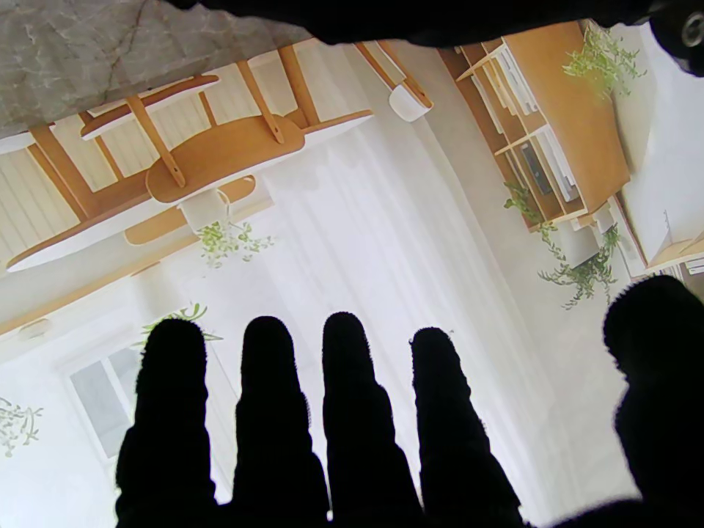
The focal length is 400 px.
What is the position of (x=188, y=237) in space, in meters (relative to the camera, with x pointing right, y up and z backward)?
(-0.173, 0.028, -0.446)

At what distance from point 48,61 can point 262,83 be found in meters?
0.206

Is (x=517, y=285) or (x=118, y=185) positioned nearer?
(x=118, y=185)

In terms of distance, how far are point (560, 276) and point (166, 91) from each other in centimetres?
53.1

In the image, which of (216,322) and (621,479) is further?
(621,479)

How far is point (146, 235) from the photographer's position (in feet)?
1.460

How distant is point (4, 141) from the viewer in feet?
1.405

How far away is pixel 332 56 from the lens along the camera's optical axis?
19.73 inches

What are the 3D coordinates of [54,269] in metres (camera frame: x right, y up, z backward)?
(-0.304, -0.006, -0.437)

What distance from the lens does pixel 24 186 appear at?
43.9cm

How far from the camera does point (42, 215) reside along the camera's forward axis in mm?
440

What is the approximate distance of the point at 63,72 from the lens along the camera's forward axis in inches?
13.99

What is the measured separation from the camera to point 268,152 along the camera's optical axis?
0.465 meters

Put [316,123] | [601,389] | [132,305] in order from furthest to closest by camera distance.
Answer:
[601,389], [316,123], [132,305]

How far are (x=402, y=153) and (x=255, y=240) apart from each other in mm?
208

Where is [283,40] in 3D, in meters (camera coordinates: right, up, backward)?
(-0.077, 0.255, -0.467)

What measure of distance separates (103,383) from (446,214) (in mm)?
420

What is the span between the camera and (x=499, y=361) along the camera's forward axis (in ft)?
1.590

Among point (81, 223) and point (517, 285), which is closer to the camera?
point (81, 223)

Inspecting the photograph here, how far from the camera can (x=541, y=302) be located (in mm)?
506

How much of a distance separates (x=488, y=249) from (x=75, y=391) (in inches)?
18.99

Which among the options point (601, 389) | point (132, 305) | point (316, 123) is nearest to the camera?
point (132, 305)

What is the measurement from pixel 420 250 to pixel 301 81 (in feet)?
0.812
